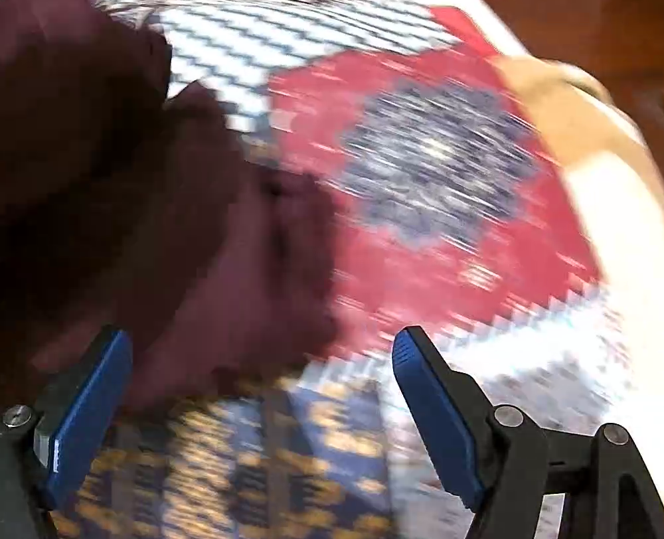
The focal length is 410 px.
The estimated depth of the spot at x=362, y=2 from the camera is 33.0 cm.
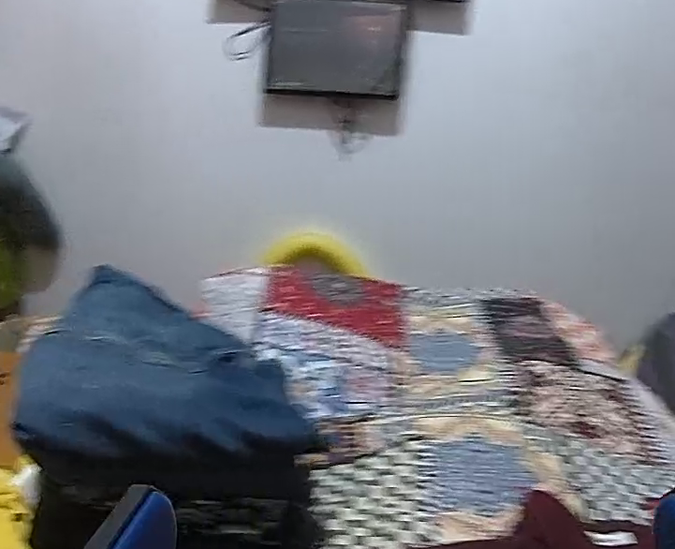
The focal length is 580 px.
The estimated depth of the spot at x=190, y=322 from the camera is 57.1 cm.
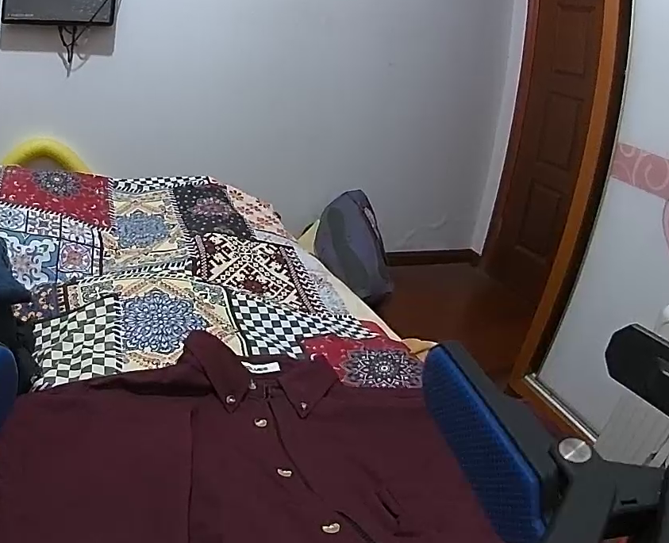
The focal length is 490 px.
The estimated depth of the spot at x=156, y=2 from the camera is 143.5 cm.
